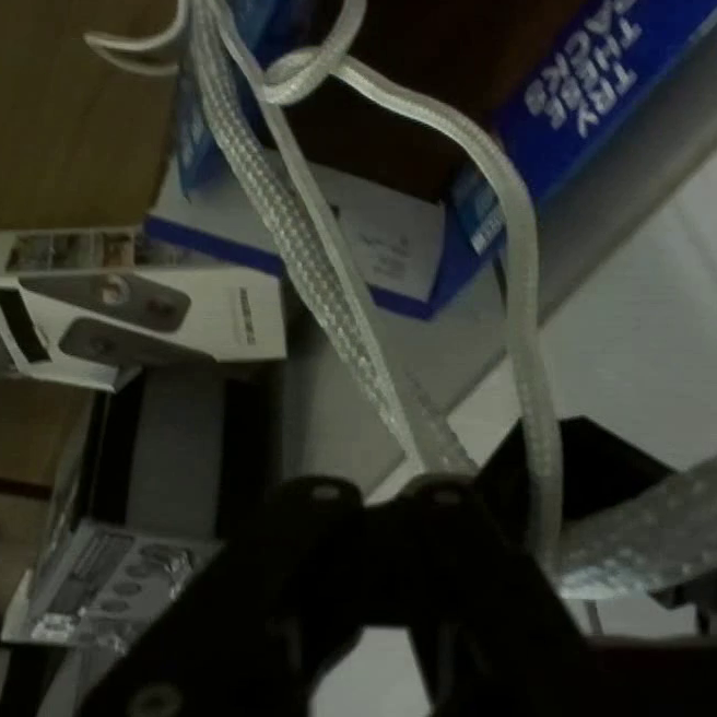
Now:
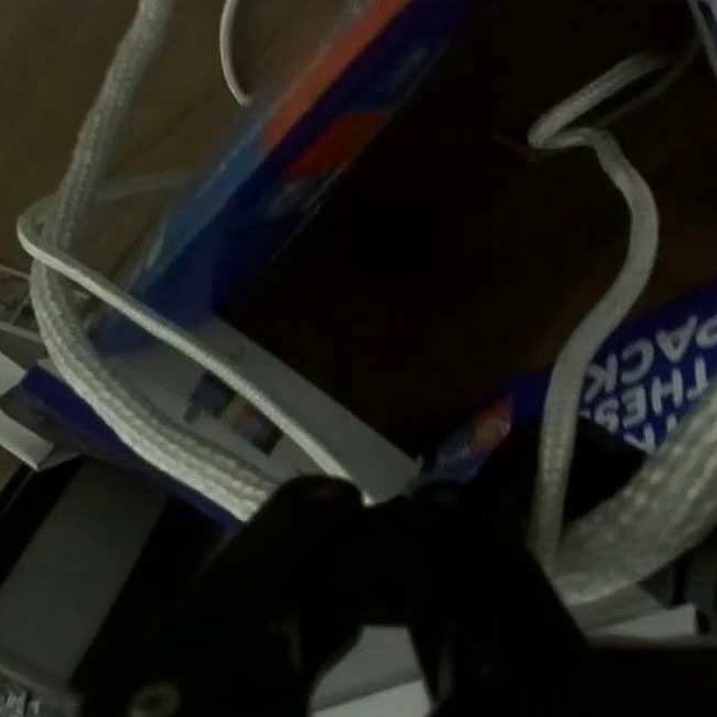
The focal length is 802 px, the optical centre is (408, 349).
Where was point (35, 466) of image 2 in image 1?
[111, 388]
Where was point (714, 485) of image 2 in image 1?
moved
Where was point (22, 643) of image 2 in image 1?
[166, 518]
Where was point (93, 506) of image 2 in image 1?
[169, 407]
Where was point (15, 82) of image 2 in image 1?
out of view
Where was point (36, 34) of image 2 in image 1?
out of view
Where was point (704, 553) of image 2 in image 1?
on the gripper
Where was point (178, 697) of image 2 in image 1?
on the gripper
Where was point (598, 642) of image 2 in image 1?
on the gripper
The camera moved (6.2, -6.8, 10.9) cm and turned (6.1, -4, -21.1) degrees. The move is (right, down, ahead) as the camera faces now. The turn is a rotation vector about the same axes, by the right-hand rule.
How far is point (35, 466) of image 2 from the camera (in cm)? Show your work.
In image 1: (111, 388)
Lens distortion: small
Without the rotation = (111, 388) rotated by (-6.1, 4, 21.1) degrees = (161, 373)
Parallax in x = 161 − 35 = 126 px
Pixels from centre = 161 − 408 = -247 px
Depth = (focal length × move right − pixels from centre × move ahead) / parallax = (802 × 6.2 − (-247) × 10.9) / 126 = (4972.4 − (-2692.3)) / 126 = 7664.7 / 126 = 60.8 cm
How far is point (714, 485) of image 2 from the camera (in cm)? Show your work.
In image 1: it moved, so can't triangulate
Depth ≈ 12.3 cm
